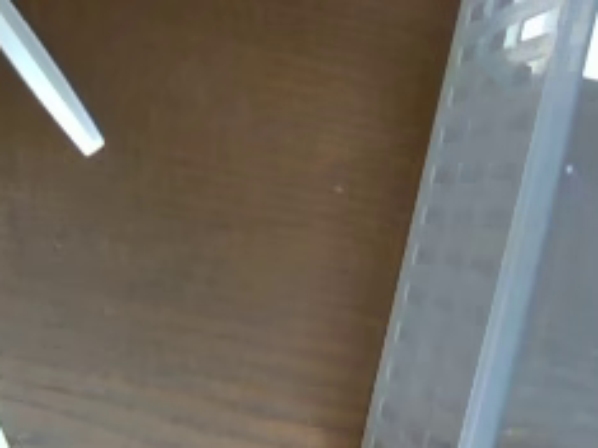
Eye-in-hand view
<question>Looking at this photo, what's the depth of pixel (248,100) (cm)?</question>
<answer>Roughly 28.7 cm</answer>
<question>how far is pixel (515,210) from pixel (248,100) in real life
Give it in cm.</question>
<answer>Roughly 10.2 cm</answer>
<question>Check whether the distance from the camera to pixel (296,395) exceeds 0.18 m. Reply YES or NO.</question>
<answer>YES</answer>
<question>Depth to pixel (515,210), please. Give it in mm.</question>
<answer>Roughly 224 mm</answer>
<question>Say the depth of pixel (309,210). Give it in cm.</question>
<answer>Roughly 29.5 cm</answer>
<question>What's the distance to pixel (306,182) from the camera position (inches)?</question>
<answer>Roughly 11.6 in</answer>
